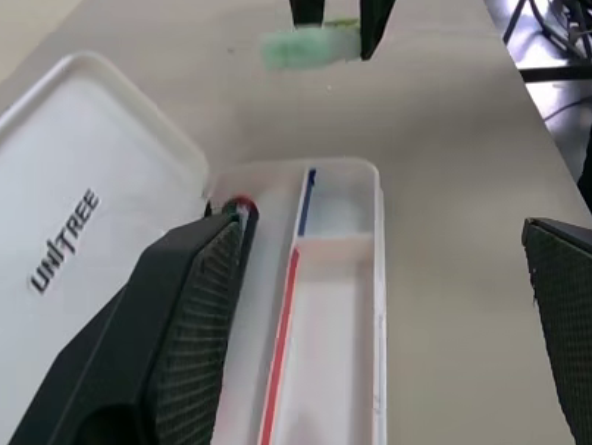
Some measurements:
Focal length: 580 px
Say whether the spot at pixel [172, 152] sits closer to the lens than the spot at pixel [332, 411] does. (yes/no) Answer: no
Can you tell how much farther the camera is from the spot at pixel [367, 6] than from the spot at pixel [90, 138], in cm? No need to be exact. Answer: The depth gap between the spot at pixel [90, 138] and the farther spot at pixel [367, 6] is 6cm.
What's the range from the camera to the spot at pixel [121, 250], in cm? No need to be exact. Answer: In camera coordinates, the spot at pixel [121, 250] has a depth of 20cm.
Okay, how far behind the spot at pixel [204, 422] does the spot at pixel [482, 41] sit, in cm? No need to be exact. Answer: Relative to the camera, the spot at pixel [482, 41] is deeper than the spot at pixel [204, 422] by 34cm.
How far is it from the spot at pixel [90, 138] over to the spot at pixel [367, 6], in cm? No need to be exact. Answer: In the real scene, the spot at pixel [90, 138] and the spot at pixel [367, 6] are separated by 15cm, point to point.
